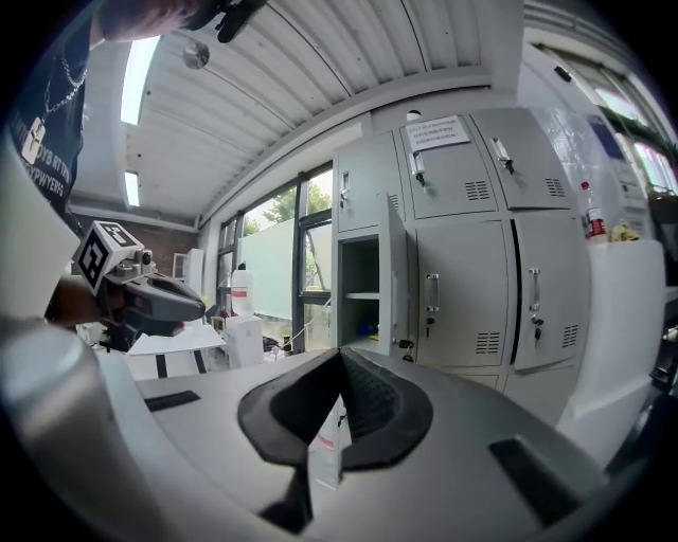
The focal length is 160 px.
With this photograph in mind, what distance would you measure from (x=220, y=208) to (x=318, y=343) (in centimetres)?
312.9

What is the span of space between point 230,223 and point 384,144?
12.141 feet

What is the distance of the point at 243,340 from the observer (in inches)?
54.14

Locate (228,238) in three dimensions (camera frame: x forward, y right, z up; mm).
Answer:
(3085, -2459, 709)

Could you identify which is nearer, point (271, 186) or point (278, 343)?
point (278, 343)

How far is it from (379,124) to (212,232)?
3.774 metres

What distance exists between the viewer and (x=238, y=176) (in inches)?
81.28

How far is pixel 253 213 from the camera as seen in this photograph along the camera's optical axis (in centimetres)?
254.4

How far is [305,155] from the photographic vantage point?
1.540m

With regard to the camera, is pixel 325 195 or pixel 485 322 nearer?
pixel 485 322

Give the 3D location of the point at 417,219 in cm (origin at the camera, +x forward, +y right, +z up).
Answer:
(47.0, 25.2, 16.4)

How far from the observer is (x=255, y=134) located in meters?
1.454

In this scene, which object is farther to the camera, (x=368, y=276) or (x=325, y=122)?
(x=325, y=122)

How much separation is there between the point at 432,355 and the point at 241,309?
166.4 centimetres

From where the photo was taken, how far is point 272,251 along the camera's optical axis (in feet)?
6.846

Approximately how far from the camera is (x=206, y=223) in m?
3.163

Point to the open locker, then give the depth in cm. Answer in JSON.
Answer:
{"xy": [359, 286], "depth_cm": 71.1}

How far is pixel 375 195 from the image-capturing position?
55.2 centimetres
